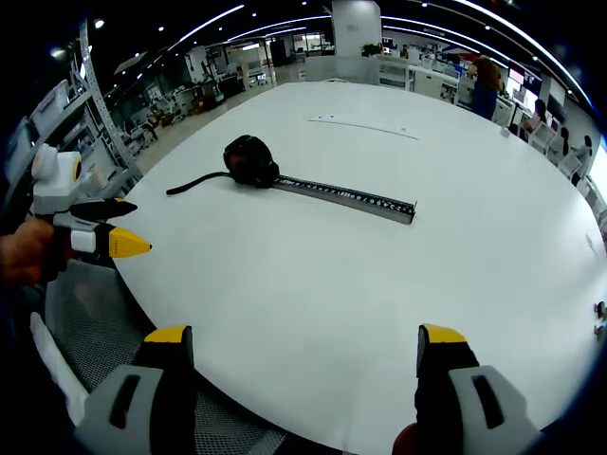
**Find the distance between the tape measure seen at (250, 159) and the camera.**
28.6 centimetres.

**Looking at this photo, what's the depth of the spot at (312, 151)?**
38.8 centimetres.

**What's the z-distance of the spot at (275, 186) from the camera?**
32.4 centimetres.

**Could you estimate how far the spot at (185, 312) is from the camera?**
21.4 centimetres.

**In this picture, how far from the camera is the spot at (291, 95)?**
71.0 centimetres.

**How far into the scene is the spot at (422, 193), counting from the camera?**
28.7 centimetres.

**What depth does the camera see the spot at (143, 285) at?**
24.3 centimetres.

